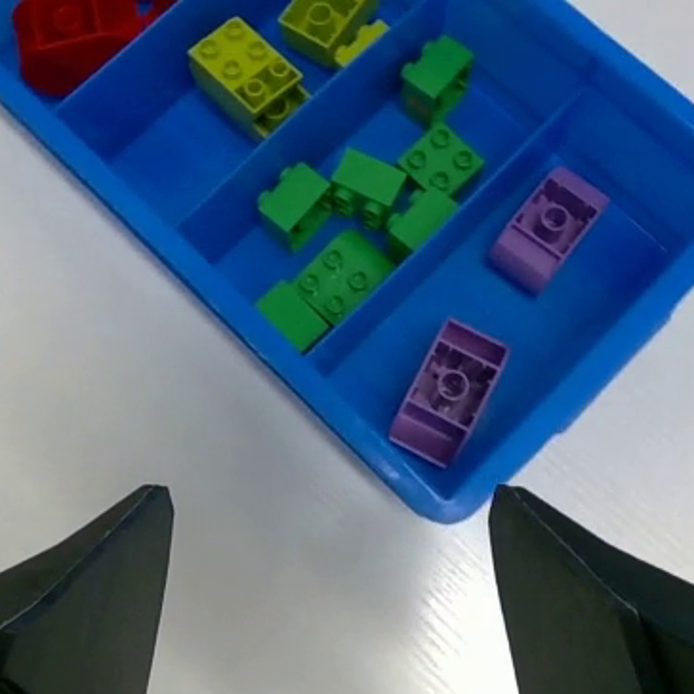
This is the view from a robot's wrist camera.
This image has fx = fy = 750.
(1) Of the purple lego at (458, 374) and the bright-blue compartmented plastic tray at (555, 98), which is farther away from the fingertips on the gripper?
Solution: The bright-blue compartmented plastic tray
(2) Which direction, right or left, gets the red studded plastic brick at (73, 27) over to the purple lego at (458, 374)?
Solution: Right
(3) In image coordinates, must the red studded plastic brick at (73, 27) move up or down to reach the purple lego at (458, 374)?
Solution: Down
